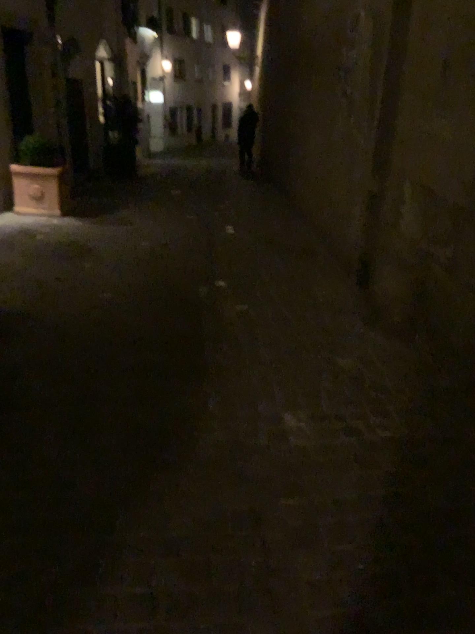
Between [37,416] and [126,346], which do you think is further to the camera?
[126,346]

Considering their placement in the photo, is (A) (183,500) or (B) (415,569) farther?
(A) (183,500)

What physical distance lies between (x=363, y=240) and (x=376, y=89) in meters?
1.09

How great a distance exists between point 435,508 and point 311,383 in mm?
953

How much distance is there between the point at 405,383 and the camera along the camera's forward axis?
2721mm

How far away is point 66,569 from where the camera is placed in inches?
63.1

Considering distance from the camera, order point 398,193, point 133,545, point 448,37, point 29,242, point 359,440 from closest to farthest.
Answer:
point 133,545 < point 359,440 < point 448,37 < point 398,193 < point 29,242

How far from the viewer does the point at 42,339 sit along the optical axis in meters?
3.05

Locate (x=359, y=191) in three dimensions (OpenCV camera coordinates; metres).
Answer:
(0.94, -0.91, 4.05)

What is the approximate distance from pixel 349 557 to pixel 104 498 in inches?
34.0

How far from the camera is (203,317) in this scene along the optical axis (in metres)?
3.52

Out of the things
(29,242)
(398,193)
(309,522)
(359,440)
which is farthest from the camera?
(29,242)

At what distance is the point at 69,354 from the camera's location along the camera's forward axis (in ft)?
9.50

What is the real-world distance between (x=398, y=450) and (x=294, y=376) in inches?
28.9

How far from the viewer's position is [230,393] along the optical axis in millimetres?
2611

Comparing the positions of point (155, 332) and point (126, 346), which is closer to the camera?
point (126, 346)

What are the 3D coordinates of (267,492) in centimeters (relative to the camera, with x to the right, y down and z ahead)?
(11, 68, 197)

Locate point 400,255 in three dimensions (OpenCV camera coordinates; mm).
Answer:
(989, -331, 3184)

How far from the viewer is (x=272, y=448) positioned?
2.22m

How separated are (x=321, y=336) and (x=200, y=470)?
144cm

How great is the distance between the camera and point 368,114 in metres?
3.91

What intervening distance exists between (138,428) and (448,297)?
180 centimetres

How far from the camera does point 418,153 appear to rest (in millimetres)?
3191
